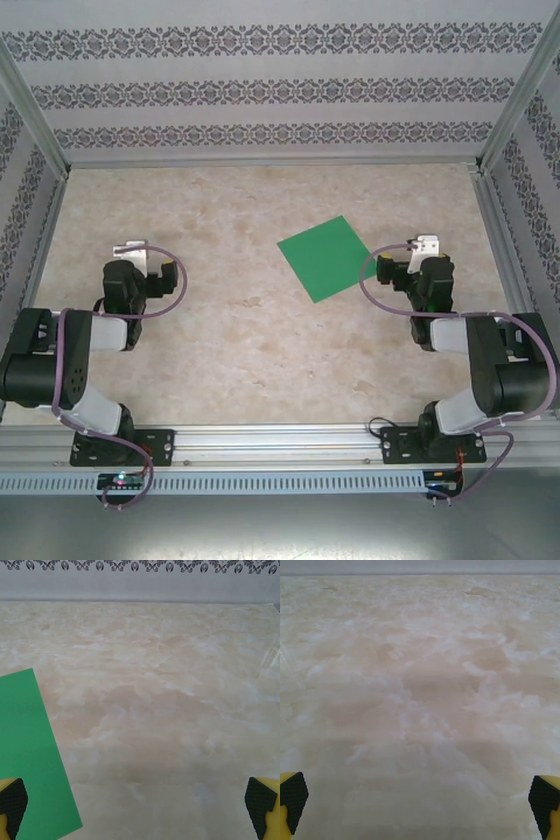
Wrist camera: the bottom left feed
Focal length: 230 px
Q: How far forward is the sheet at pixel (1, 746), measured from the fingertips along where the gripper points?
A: 9.4 centimetres
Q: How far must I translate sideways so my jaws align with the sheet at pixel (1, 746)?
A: Left 11.8 centimetres
